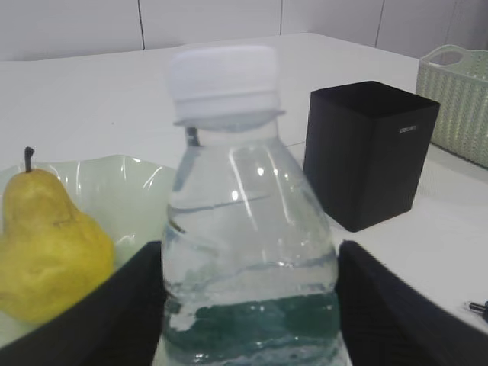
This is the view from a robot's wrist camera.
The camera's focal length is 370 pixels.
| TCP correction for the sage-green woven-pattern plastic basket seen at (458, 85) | 22.2 centimeters right; 1.3 centimeters up. |
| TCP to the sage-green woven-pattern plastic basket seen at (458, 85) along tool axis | 30.6 centimeters. |
